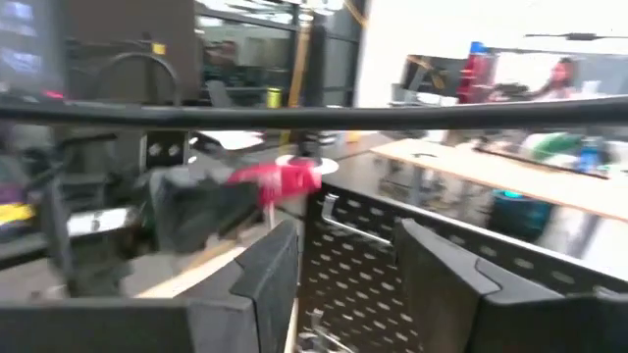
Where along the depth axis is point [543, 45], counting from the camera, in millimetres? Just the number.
3436
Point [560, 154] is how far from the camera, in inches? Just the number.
100.0
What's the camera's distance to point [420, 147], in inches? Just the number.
111.1
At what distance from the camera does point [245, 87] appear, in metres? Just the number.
3.781
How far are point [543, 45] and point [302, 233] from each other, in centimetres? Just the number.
420.6
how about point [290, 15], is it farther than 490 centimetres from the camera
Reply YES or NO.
NO
